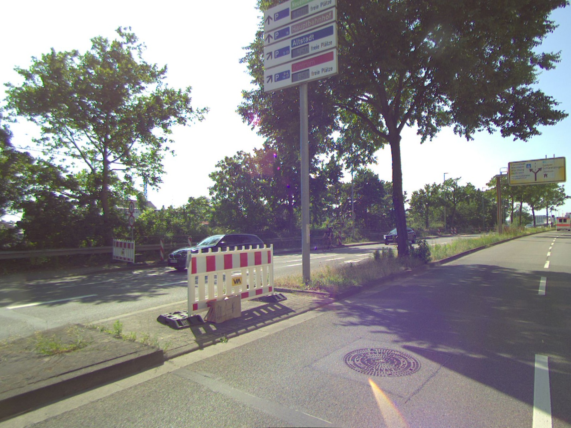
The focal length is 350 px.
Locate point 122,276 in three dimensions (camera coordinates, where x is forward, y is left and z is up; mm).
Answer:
(12142, 5483, -2031)

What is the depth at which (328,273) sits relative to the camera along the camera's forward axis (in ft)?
31.9

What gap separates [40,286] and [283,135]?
8.52 m

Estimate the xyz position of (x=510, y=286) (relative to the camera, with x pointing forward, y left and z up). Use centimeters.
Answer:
(780, -515, -161)

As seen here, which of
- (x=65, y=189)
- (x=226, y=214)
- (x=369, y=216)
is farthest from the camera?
(x=369, y=216)

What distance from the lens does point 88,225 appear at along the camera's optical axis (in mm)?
17725

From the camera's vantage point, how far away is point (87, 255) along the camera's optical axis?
17.2 metres

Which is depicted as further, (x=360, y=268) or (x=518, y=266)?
(x=518, y=266)

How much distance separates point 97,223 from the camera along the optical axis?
60.0 feet

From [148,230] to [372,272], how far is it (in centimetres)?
1499

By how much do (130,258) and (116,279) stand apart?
5.56 m

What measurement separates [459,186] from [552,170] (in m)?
34.0

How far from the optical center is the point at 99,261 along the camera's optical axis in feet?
55.8

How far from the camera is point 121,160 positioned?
841 inches

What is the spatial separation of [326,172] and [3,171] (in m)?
20.7

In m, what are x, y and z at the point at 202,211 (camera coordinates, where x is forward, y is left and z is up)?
(25.42, 5.89, 0.19)

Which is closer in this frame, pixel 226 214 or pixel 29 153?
pixel 29 153

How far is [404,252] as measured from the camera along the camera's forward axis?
13205 millimetres

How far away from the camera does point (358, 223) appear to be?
41011 mm

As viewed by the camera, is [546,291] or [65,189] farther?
[65,189]

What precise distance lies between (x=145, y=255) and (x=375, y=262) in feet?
42.2

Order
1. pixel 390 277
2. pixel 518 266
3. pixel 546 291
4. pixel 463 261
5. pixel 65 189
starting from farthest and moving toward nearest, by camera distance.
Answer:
pixel 65 189 > pixel 463 261 > pixel 518 266 > pixel 390 277 > pixel 546 291

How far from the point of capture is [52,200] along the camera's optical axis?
16.7 meters
